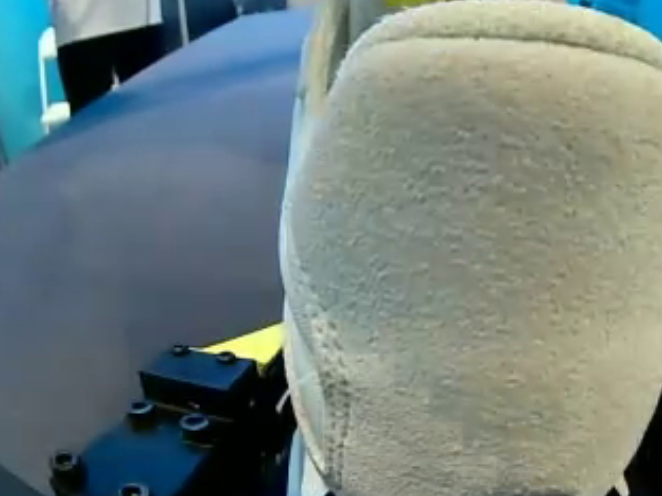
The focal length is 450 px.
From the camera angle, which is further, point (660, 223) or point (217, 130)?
point (217, 130)

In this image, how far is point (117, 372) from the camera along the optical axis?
0.536 feet

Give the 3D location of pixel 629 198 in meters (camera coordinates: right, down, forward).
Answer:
(0.040, -0.006, 0.050)

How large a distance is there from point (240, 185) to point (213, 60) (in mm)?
373

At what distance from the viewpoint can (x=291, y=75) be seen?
45.4 cm

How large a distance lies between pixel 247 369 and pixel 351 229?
0.042m

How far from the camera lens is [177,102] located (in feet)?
1.399

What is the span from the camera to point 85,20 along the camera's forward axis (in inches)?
37.58

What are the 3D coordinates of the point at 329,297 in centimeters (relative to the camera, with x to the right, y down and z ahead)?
(0.0, 0.7, 6.6)

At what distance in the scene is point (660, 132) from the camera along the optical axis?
0.049m

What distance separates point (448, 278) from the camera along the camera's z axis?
0.189ft

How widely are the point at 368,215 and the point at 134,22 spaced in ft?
4.372

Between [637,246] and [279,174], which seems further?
[279,174]

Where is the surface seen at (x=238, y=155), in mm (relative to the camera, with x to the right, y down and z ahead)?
(-66, -61, 305)

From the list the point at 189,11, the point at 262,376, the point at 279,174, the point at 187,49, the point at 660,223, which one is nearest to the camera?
the point at 660,223

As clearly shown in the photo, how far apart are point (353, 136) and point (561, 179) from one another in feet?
0.095

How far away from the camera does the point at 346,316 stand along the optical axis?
65 mm

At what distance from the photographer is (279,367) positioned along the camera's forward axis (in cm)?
9.7

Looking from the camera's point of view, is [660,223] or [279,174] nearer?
[660,223]

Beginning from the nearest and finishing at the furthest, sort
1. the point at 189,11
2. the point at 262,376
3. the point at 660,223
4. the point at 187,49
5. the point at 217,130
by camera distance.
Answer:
the point at 660,223 < the point at 262,376 < the point at 217,130 < the point at 187,49 < the point at 189,11

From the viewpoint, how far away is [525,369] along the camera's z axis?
5.6cm

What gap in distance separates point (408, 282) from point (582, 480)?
42mm
